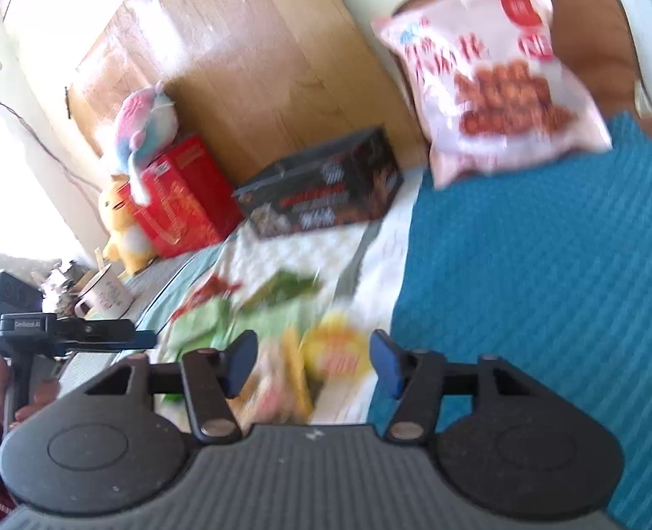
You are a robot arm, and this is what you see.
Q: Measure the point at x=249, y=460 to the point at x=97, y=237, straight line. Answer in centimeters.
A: 90.5 centimeters
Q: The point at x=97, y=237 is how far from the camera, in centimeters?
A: 70.7 centimeters
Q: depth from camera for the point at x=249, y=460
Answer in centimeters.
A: 4.8 centimeters
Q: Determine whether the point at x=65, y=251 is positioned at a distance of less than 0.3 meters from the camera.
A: no
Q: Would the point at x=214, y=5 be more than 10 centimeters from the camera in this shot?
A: yes
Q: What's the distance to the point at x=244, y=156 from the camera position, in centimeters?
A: 41.7 centimeters
